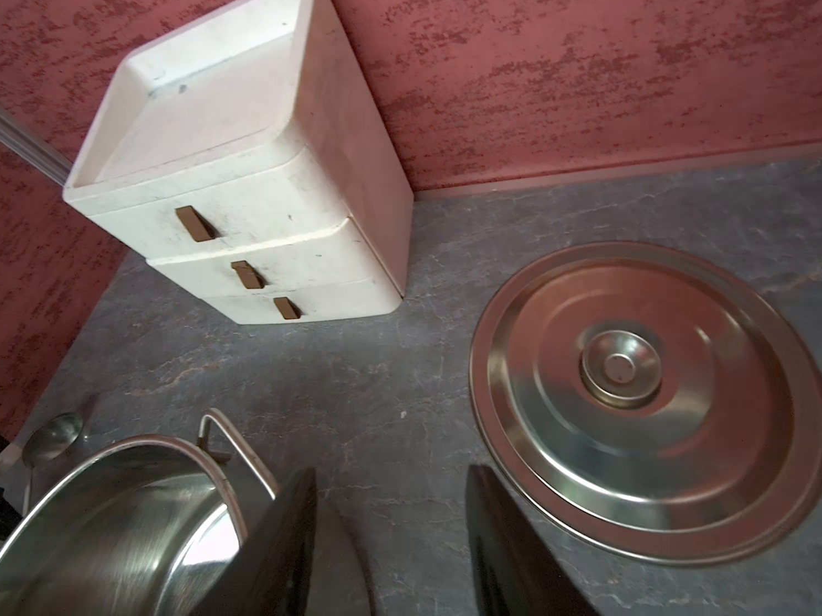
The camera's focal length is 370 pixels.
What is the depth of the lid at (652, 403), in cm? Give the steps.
Actual size ≈ 25.3 cm
Edge pixels: (553, 519), (750, 289)
Size in pixels = √((750 - 553)² + (519 - 289)²) = 303 px
Distance from the camera = focal length · actual size / size in pixels = 370 · 25.3 / 303 = 30.9 cm
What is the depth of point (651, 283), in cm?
35.2
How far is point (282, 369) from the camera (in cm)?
47.7
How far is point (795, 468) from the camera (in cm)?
26.1
